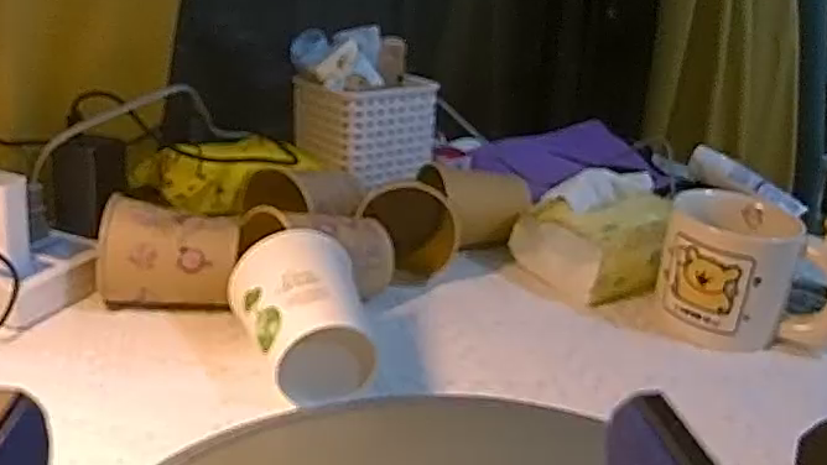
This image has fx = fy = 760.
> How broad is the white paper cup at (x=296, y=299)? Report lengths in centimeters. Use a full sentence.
The white paper cup at (x=296, y=299) is roughly 6.2 cm across.
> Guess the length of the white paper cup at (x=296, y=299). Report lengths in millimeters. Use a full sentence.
The overall length of the white paper cup at (x=296, y=299) works out to 99 mm.
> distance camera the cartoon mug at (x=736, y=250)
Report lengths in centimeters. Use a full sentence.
The distance between the lens and the cartoon mug at (x=736, y=250) is 42.4 cm.
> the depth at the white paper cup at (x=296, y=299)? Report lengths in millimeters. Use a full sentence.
The white paper cup at (x=296, y=299) lies at roughly 383 mm from the camera.
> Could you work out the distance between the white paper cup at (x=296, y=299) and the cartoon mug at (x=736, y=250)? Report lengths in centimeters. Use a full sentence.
The actual distance between the white paper cup at (x=296, y=299) and the cartoon mug at (x=736, y=250) is close to 27.4 cm.
